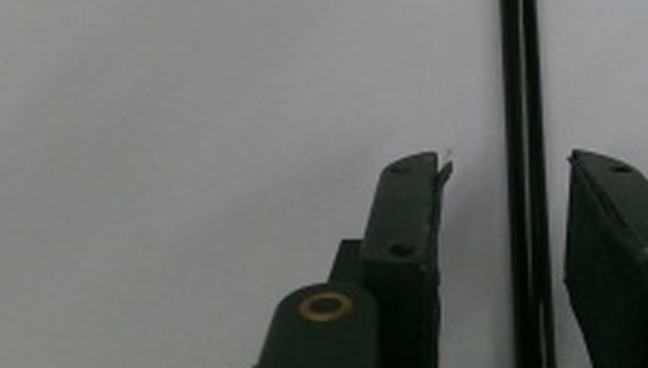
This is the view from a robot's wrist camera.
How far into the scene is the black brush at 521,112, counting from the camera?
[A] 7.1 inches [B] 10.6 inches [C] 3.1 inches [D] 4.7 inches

D

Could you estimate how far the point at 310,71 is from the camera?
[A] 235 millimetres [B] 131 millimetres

B

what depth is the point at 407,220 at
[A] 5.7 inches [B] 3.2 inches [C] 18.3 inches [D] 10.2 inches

B

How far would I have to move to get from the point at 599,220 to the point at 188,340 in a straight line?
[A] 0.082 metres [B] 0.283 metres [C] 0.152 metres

A

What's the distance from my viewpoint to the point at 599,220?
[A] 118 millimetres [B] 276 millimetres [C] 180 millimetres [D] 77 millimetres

D

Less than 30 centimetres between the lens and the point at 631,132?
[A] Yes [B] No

A

